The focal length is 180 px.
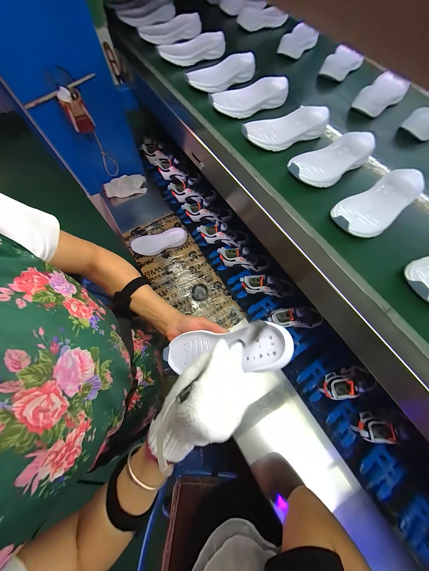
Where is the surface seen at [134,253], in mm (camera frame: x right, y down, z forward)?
(-313, -125, 725)

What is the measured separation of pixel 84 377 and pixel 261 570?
629 mm

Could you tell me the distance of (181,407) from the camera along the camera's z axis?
20.2cm

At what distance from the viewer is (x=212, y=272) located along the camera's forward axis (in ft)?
2.338

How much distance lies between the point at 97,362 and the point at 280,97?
0.693 metres

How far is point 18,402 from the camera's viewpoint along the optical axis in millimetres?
141

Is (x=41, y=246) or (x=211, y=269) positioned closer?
(x=41, y=246)

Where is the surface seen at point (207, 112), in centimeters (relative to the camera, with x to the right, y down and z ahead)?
(-1.9, -44.7, 47.5)

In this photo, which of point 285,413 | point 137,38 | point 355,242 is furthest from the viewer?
point 285,413

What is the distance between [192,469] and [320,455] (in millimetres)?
705

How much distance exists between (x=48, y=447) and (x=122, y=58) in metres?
0.975

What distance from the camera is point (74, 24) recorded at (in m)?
0.553

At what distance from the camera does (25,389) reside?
0.144 meters

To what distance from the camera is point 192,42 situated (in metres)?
0.553

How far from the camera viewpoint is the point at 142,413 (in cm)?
35.8

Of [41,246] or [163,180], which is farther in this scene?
[163,180]

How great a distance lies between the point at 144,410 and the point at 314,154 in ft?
2.088

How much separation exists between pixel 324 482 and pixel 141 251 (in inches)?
53.30

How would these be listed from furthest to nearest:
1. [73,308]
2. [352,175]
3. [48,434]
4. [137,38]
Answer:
[137,38], [352,175], [73,308], [48,434]

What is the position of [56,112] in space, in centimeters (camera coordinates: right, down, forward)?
(-51.4, -56.1, 59.8)

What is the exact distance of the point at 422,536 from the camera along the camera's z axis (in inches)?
19.68

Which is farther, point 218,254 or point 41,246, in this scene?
point 218,254

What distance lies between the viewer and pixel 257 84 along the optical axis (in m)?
0.471
